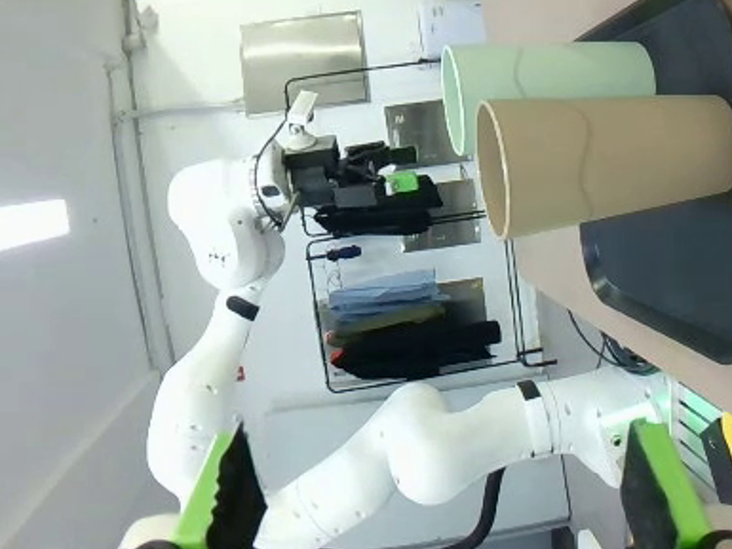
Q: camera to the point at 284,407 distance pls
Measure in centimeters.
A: 452.7 centimeters.
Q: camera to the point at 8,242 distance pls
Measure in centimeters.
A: 279.6 centimeters.
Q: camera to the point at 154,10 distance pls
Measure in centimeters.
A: 432.3 centimeters.
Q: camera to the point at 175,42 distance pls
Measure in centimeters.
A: 434.2 centimeters.
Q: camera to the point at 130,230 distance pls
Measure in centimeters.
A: 422.0 centimeters.
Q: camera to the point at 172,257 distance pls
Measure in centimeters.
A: 448.2 centimeters.
